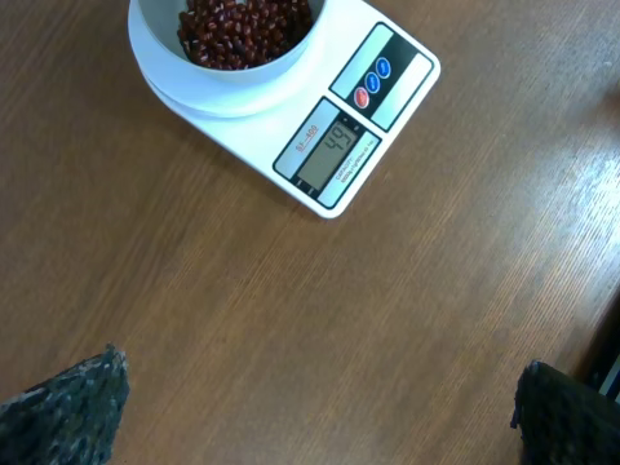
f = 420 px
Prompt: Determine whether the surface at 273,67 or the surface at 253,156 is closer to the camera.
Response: Pretty sure it's the surface at 273,67.

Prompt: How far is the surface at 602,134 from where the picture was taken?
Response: Maybe 32.6 cm.

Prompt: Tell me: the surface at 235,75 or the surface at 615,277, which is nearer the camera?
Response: That's the surface at 235,75.

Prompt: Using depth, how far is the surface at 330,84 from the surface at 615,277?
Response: It's about 26.9 cm.

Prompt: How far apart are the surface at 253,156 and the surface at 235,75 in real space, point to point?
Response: Best guess: 6.5 cm.

